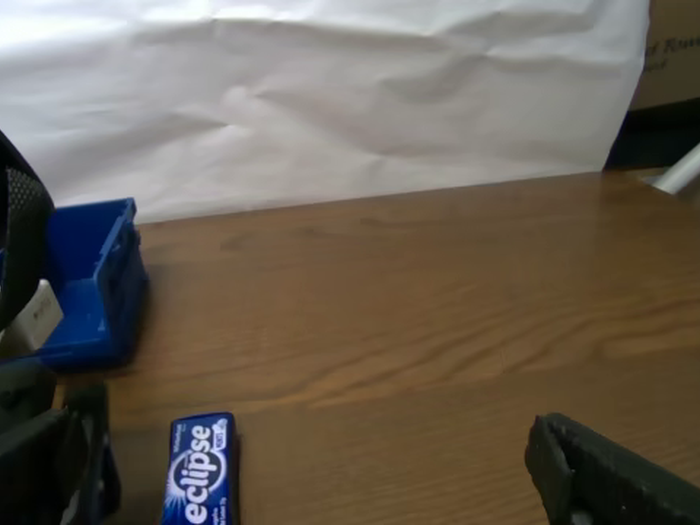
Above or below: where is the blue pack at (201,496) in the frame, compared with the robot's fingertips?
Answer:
Below.
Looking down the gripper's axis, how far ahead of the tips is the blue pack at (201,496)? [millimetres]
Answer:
About 87 millimetres.
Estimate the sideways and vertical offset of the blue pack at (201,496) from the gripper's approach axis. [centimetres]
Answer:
Left: 6 centimetres; down: 15 centimetres.
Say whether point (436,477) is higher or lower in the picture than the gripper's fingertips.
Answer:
Lower.
